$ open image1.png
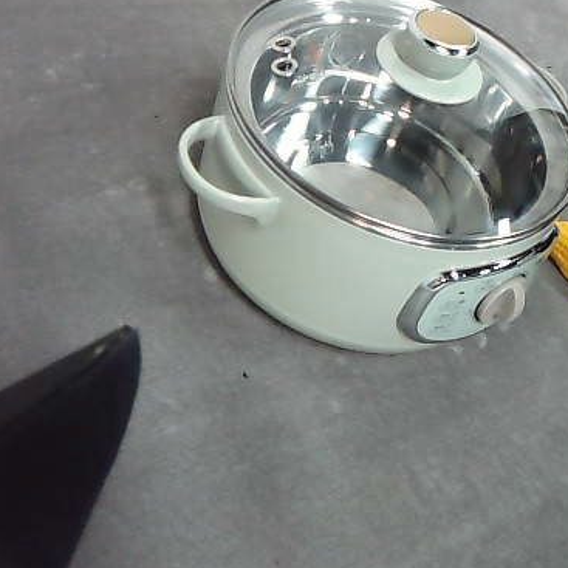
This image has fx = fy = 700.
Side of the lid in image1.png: right.
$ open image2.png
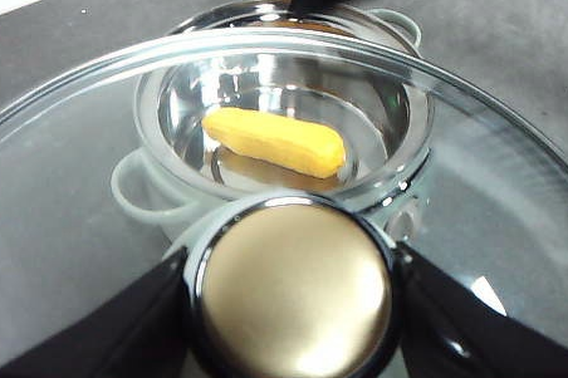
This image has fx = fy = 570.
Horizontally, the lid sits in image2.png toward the left.
